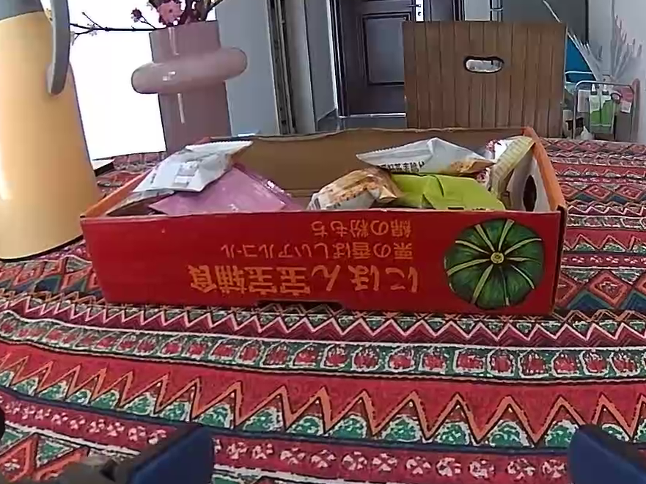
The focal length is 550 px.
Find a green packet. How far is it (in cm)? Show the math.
Pixel: (443, 192)
Edge pixels: (400, 190), (493, 194)
Size in pixels = sqrt((493 - 400)^2 + (194 - 190)^2) = 93 px
True size: about 6.0 cm
Depth = focal length * true size / size in pixels = 550 * 6.0 / 93 = 35.5 cm
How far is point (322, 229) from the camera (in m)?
0.32
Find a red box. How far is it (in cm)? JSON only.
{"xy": [382, 258], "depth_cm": 32.1}
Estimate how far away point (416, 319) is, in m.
0.33
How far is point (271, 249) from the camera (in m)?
0.33
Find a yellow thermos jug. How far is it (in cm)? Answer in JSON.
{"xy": [15, 83], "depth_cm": 40.0}
